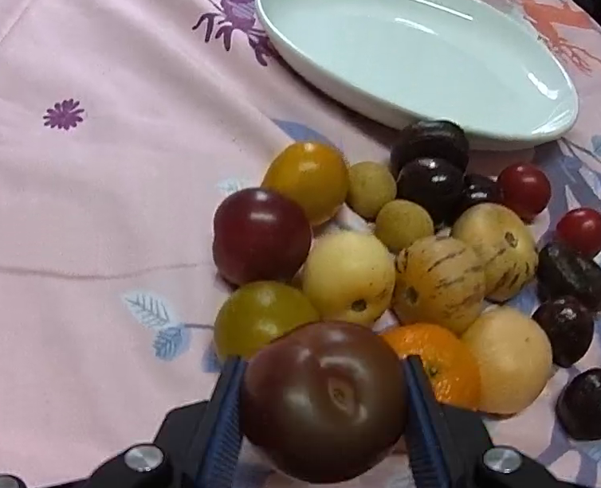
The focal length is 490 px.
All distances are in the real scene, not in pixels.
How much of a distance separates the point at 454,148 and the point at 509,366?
0.380ft

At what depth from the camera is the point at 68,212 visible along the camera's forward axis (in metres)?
0.211

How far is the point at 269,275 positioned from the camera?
0.624 feet

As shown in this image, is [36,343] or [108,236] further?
[108,236]

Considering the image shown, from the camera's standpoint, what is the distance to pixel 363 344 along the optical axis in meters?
0.108

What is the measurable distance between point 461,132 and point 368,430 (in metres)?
0.188

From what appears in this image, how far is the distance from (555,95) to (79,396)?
375mm

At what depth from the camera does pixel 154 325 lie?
0.185m

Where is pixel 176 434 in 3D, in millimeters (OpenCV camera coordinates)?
(-24, 37, 89)

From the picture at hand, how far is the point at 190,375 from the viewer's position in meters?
0.175

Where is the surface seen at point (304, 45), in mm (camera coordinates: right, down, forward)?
(2, -140, 326)

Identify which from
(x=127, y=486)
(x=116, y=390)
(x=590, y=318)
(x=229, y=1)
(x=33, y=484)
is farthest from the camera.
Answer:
(x=229, y=1)

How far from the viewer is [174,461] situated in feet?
0.262

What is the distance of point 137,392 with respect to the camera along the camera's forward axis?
167 millimetres

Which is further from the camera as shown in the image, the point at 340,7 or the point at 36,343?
the point at 340,7

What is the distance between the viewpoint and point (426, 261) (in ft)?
0.606

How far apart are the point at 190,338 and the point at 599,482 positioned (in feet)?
0.548

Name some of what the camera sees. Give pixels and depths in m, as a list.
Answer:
- round dark brownish-red plum [324,400]: 0.097 m
